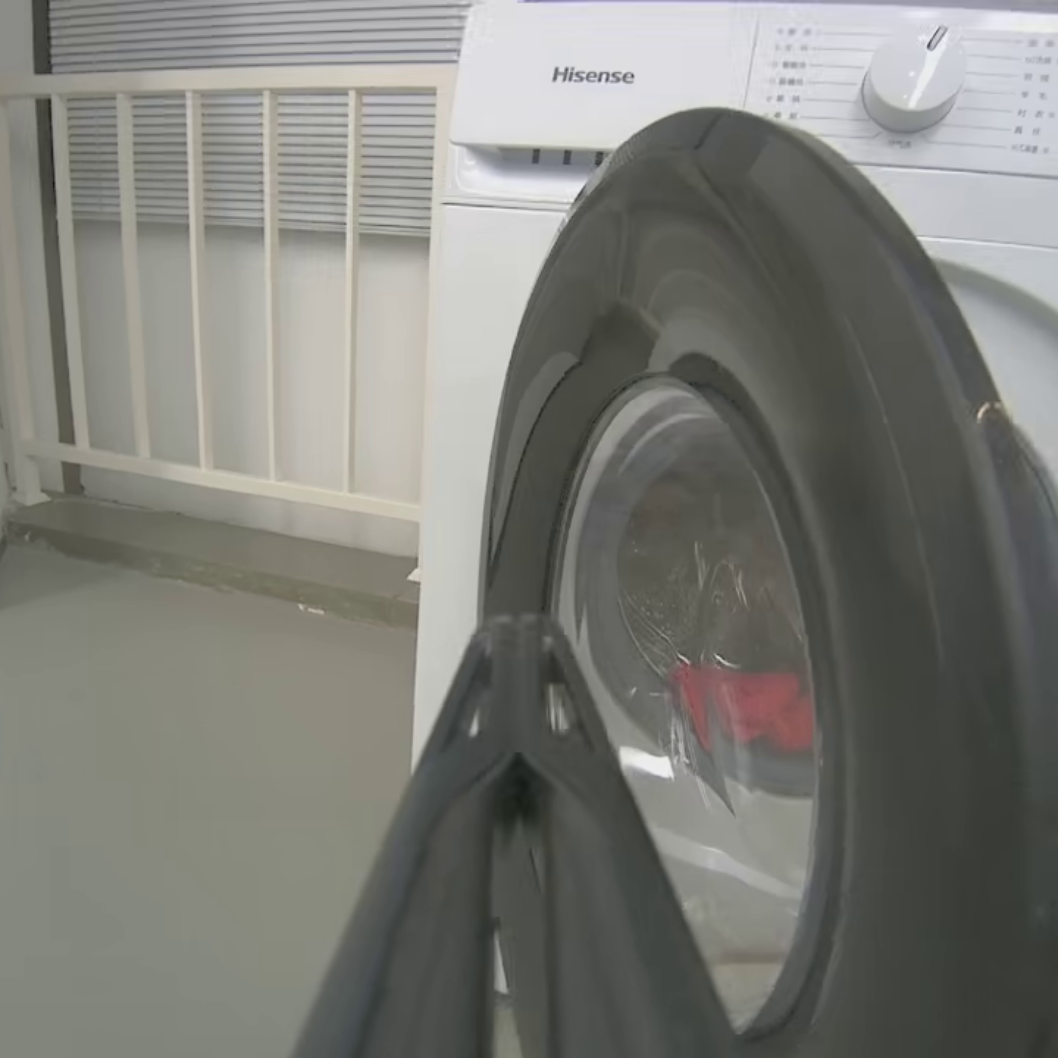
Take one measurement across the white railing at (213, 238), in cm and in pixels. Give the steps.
Physical size ≈ 86.5 cm
Endpoints: (213, 69), (213, 488)
Apparent size = 488 − 69 = 419 px
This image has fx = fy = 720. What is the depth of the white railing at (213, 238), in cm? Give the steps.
Depth = focal length × physical size ÷ apparent size = 720 × 86.5 ÷ 419 = 148.6 cm
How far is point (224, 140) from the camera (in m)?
1.443
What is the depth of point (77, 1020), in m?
0.651
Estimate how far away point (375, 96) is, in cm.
135.0
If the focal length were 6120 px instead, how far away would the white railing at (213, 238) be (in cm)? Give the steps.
Depth = focal length × physical size ÷ apparent size = 6120 × 86.5 ÷ 419 = 1263.4 cm
